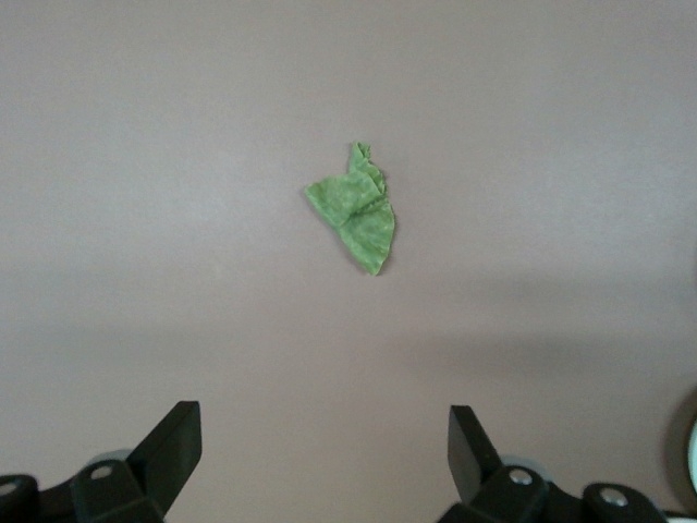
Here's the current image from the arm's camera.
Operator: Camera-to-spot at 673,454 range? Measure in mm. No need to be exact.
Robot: 474
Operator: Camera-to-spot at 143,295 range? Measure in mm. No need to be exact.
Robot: 485
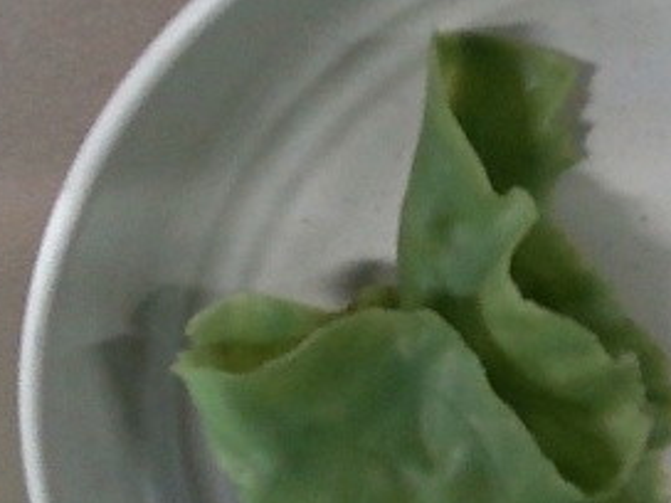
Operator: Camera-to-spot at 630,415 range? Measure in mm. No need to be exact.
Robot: 116
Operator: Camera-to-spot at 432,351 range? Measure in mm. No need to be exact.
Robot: 117
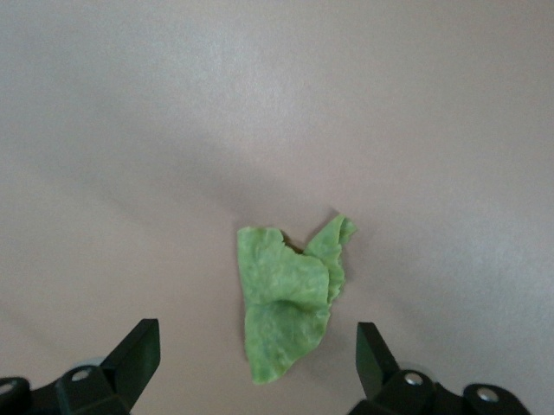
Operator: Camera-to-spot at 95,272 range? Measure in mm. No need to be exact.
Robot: 286
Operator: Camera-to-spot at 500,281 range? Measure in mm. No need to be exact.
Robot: 240
